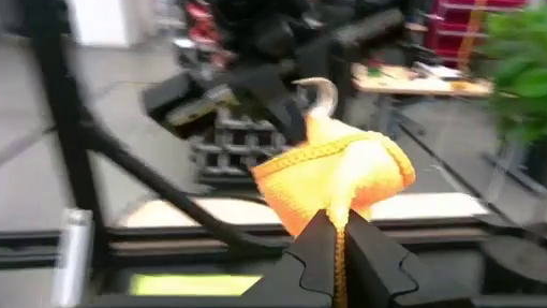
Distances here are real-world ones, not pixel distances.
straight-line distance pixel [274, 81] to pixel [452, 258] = 51.7 cm
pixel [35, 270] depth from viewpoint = 55.1 cm
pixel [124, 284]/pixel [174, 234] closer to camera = pixel [124, 284]
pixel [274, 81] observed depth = 22.2 cm
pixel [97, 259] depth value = 54.0 cm
